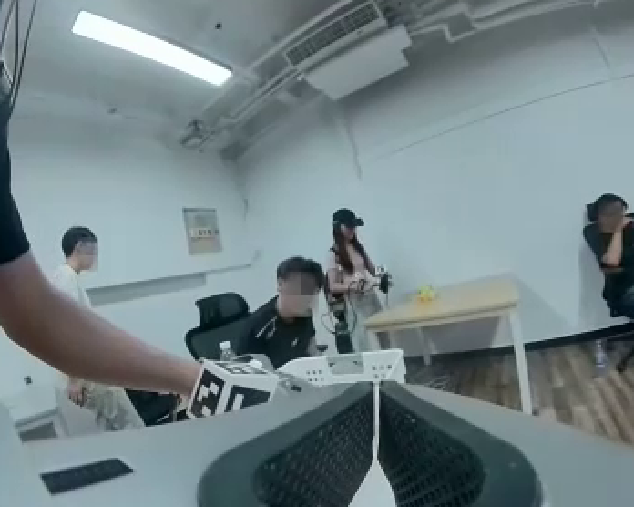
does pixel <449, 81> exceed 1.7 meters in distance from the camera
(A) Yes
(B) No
(A) Yes
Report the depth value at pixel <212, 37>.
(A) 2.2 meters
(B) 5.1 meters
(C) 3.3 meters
(A) 2.2 meters
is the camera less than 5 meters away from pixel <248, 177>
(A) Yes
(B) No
(A) Yes
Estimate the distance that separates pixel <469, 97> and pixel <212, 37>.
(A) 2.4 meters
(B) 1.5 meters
(A) 2.4 meters
